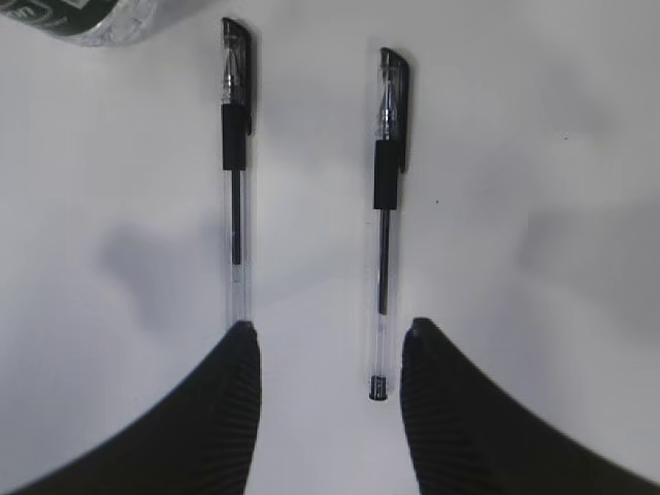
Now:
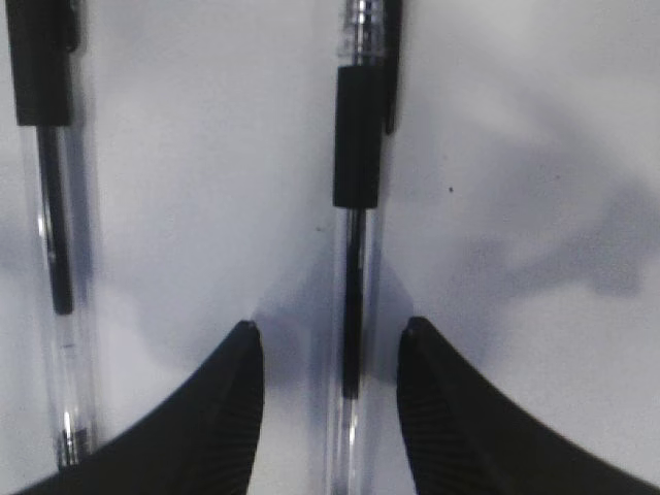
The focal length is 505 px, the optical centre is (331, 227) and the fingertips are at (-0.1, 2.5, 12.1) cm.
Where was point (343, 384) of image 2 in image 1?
[379, 305]
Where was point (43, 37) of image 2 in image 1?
[237, 128]
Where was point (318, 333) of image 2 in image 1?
[366, 278]
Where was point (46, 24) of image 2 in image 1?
[239, 122]
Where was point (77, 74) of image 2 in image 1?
[250, 146]
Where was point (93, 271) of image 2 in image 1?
[251, 244]
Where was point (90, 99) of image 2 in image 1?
[255, 158]
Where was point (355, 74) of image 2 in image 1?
[384, 144]
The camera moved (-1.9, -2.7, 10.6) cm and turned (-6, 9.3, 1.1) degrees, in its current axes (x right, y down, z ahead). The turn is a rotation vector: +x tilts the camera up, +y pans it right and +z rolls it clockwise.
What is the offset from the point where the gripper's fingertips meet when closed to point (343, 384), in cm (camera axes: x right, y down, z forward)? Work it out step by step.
In image 1: (379, 305)
Lens distortion: small
With the camera's turn undone = (379, 305) rotated by (6, -9.3, -1.1) degrees = (298, 251)
Disparity in y = 251 - 384 = -133 px
Pixels from centre = 251 - 227 = 24 px
Depth = (focal length * move down - pixels from centre * move ahead) / disparity = (505 * (-2.7) - 24 * 10.6) / (-133) = (-1363.5 - 254.4) / (-133) = -1617.9 / (-133) = 12.2 cm
Right of the camera = (x - centre x) * depth / focal length = (343 - 331) * 12.2 / 505 = 0.3 cm
Down from the camera = (y - centre y) * depth / focal length = (384 - 227) * 12.2 / 505 = 3.8 cm
From the fingertips = (right, down, depth) - fingertips = (0.3, 3.8, 12.2) - (-0.1, 2.5, 12.1) = (0.4, 1.3, 0.1) cm
Between the fingers? maybe
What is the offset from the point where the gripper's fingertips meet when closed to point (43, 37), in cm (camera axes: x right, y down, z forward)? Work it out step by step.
In image 1: (237, 128)
Lens distortion: small
With the camera's turn undone = (237, 128) rotated by (6, -9.3, -1.1) degrees = (142, 68)
Disparity in x = 142 - 43 = 99 px
Pixels from centre = 142 - 331 = -189 px
Depth = (focal length * move right - pixels from centre * move ahead) / disparity = (505 * (-1.9) - (-189) * 10.6) / 99 = (-959.5 - (-2003.4)) / 99 = 1043.9 / 99 = 10.5 cm
Right of the camera = (x - centre x) * depth / focal length = (43 - 331) * 10.5 / 505 = -6.0 cm
Down from the camera = (y - centre y) * depth / focal length = (37 - 227) * 10.5 / 505 = -4.0 cm
From the fingertips = (right, down, depth) - fingertips = (-6.0, -4.0, 10.5) - (-0.1, 2.5, 12.1) = (-5.9, -6.5, -1.6) cm
Between the fingers? no
